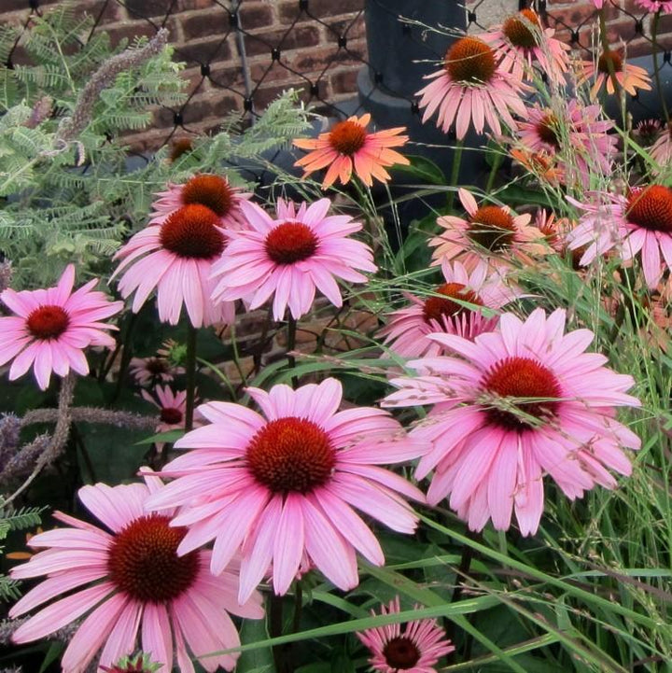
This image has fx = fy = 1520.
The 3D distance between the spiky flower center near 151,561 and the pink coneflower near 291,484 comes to 0.07 m.
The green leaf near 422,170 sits 1.02 m from the camera.
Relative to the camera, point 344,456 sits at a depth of 0.64 m.
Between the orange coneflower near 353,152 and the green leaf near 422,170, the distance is 0.08 m.
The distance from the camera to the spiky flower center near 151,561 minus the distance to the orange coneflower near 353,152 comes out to -0.32 m.
